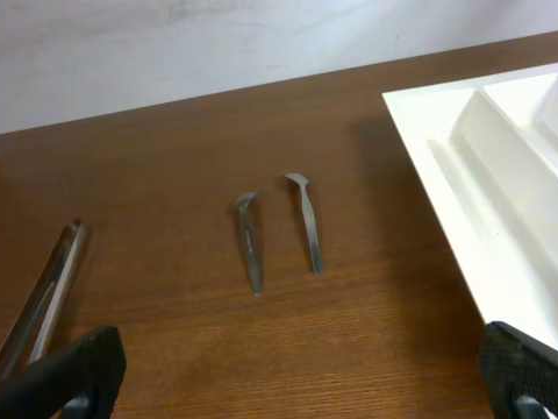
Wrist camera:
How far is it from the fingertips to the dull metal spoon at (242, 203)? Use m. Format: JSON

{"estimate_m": 0.288}

